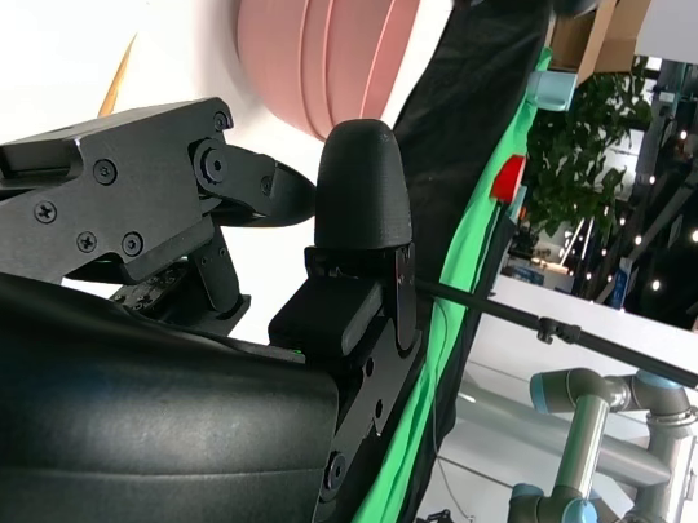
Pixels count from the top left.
Which one's further back, point (511, 49) or point (684, 398)?
=> Point (684, 398).
From this vantage point, how far off is point (221, 150)?
=> Approximately 104 mm.
What's the range from the camera to point (680, 107)?
=> Approximately 4597 mm.
What is the distance between the camera and point (693, 344)?
=> Approximately 1629 mm.
Tell me the distance from the viewpoint to point (331, 398).
=> Approximately 88 mm.
What's the depth to point (438, 257)?
=> Approximately 965 mm.
I want to know how far point (438, 257) is from point (511, 49).
=> Approximately 444 mm.
